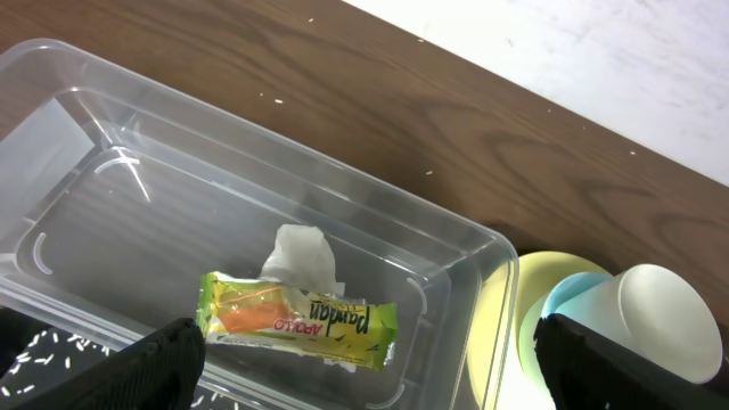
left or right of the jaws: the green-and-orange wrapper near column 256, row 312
I'd say left.

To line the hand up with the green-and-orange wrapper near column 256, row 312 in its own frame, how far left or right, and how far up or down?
It's 7 centimeters to the left and 10 centimeters down in the gripper's frame.

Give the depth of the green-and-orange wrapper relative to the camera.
About 24 centimeters from the camera.

